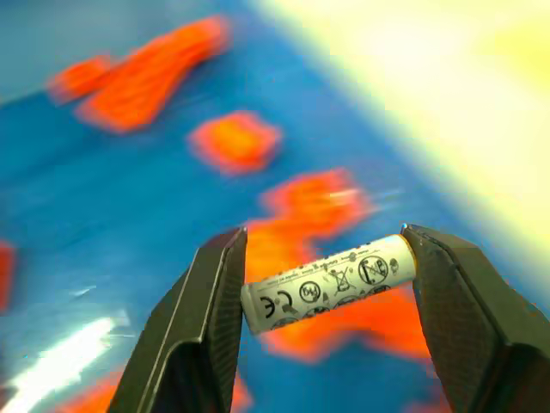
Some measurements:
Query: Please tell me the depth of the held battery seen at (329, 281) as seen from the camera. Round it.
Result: 9 centimetres
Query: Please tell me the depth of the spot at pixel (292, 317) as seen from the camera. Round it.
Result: 9 centimetres
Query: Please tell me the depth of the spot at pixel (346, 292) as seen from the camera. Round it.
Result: 9 centimetres
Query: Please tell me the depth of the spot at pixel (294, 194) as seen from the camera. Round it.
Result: 17 centimetres
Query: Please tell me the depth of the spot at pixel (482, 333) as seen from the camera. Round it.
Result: 6 centimetres
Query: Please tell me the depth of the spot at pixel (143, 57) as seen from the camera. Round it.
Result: 22 centimetres
